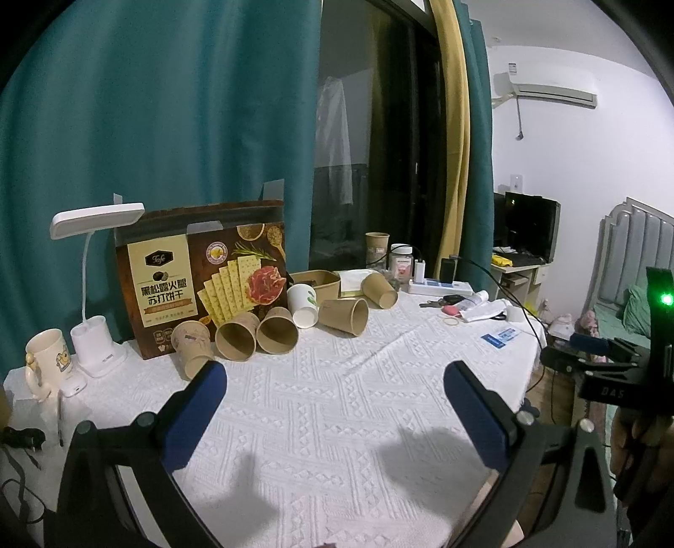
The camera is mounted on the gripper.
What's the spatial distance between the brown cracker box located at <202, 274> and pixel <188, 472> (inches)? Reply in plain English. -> In the real scene, the brown cracker box located at <202, 274> and pixel <188, 472> are separated by 12.9 in, point to point.
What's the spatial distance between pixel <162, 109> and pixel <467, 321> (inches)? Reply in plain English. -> In the real scene, pixel <162, 109> and pixel <467, 321> are separated by 32.3 in, point to point.
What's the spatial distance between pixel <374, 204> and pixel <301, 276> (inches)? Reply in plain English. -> In the real scene, pixel <374, 204> and pixel <301, 276> are separated by 33.2 in, point to point.
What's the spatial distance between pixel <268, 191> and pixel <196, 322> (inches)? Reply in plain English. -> In the real scene, pixel <268, 191> and pixel <196, 322> are separated by 13.3 in, point to point.
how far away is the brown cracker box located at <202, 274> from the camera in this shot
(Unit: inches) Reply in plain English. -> The estimated depth of the brown cracker box located at <202, 274> from the camera is 16.6 in.
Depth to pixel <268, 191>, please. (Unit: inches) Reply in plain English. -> Pixel <268, 191> is at a depth of 22.1 in.
